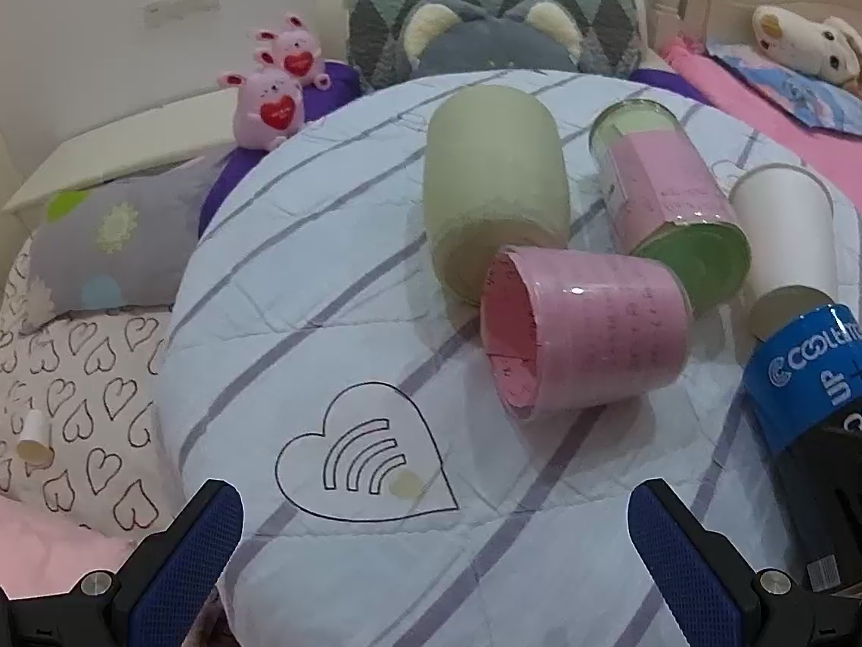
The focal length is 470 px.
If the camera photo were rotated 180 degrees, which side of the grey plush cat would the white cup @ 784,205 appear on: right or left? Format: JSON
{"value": "left"}
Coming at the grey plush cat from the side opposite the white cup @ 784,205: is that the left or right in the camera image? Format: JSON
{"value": "left"}
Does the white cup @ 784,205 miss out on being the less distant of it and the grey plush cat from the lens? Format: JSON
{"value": "no"}
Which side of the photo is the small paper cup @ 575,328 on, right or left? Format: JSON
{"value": "right"}
